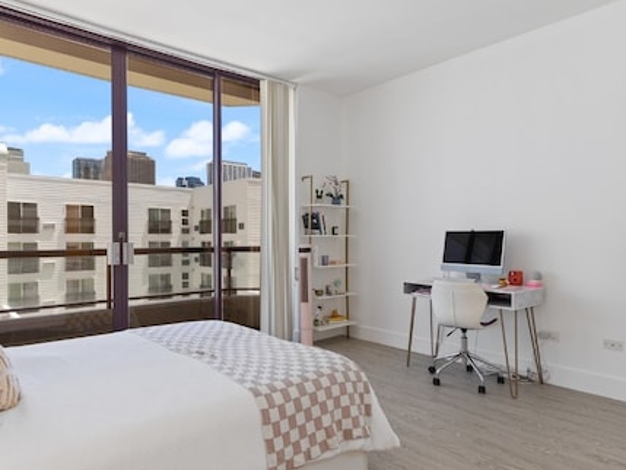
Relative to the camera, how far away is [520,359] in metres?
3.80

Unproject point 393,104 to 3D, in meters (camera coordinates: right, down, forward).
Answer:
(0.84, -1.39, 4.79)

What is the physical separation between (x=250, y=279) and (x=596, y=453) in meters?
3.07

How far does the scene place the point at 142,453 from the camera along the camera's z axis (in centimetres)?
132

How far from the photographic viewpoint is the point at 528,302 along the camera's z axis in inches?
136

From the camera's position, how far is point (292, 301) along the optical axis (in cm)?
466

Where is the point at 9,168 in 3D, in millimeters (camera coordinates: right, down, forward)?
(-2211, -482, 3133)

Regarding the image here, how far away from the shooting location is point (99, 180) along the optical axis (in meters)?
3.58

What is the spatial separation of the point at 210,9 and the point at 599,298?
3542mm

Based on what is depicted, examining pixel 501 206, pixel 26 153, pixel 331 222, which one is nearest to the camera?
pixel 26 153

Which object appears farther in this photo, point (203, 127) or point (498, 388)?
point (203, 127)

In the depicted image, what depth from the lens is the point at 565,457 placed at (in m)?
2.41

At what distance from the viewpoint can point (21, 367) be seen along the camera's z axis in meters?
1.91

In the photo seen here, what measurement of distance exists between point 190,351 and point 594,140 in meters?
3.23

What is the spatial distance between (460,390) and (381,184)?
7.55ft

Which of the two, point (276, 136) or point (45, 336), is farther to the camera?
point (276, 136)

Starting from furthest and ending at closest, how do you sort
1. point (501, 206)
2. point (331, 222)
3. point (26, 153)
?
point (331, 222)
point (501, 206)
point (26, 153)

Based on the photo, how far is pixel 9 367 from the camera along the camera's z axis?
1608 mm

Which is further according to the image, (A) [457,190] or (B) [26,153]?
(A) [457,190]

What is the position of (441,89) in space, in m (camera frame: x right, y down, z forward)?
(1.23, -1.40, 4.38)

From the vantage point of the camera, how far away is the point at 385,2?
3185 millimetres

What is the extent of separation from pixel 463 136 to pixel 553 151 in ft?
2.67

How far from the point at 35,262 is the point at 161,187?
1.17 metres
